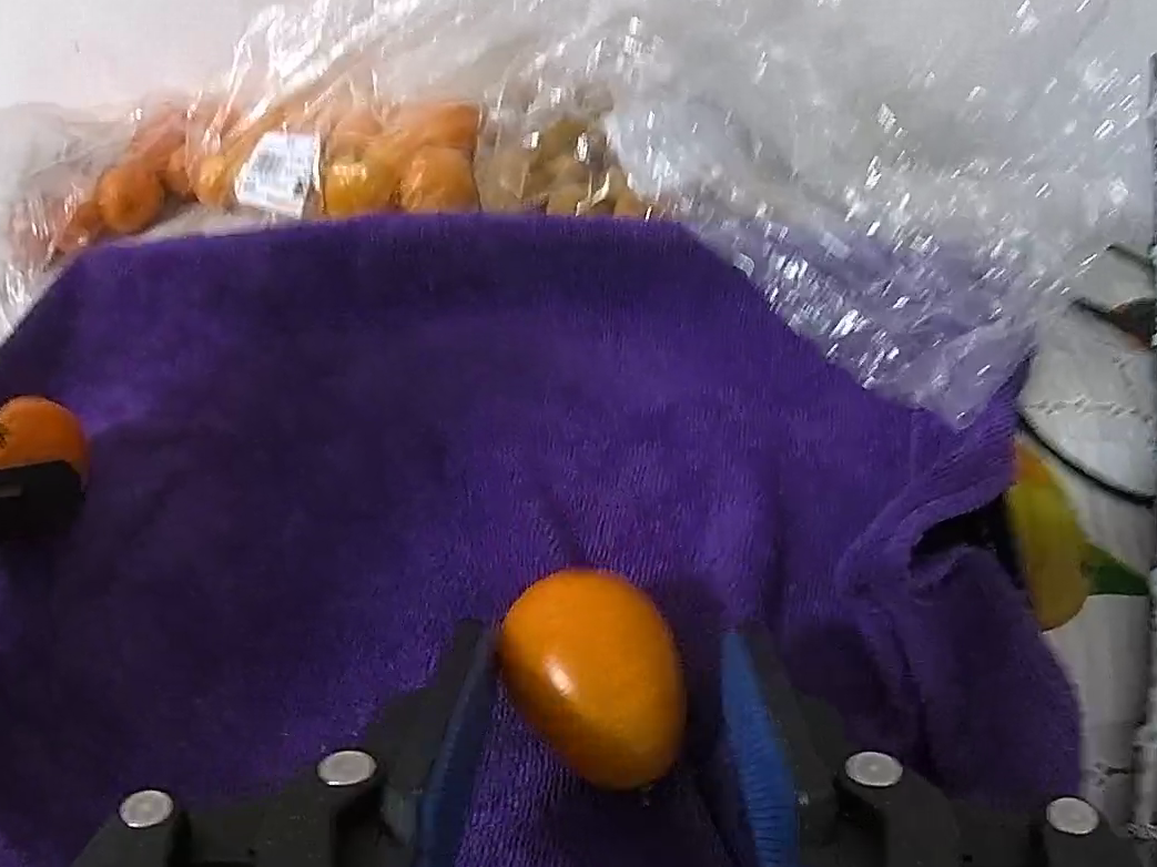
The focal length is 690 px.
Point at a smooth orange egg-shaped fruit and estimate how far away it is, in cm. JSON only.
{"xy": [596, 676], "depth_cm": 10.4}
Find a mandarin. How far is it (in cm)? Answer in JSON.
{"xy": [31, 434], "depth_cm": 15.1}
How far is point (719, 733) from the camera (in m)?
0.125
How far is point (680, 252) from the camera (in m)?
0.187
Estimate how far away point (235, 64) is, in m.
0.278
